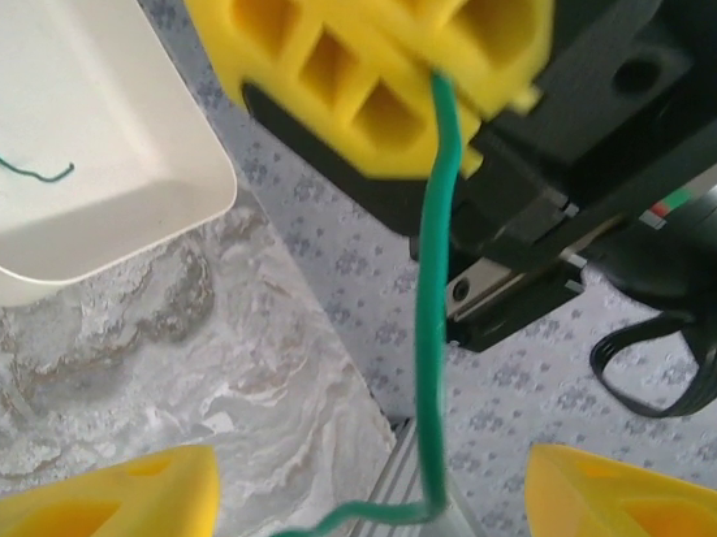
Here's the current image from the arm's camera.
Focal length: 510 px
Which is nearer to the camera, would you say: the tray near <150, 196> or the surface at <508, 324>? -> Of the tray near <150, 196> and the surface at <508, 324>, the shallower in depth is the surface at <508, 324>.
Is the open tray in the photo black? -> No, it is white.
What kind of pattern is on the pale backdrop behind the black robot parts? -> Small floral clusters
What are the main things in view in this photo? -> A white tray, green cord-like strands, yellow and black gripper parts, a marbled surface and a patterned backdrop.
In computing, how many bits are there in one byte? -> Eight
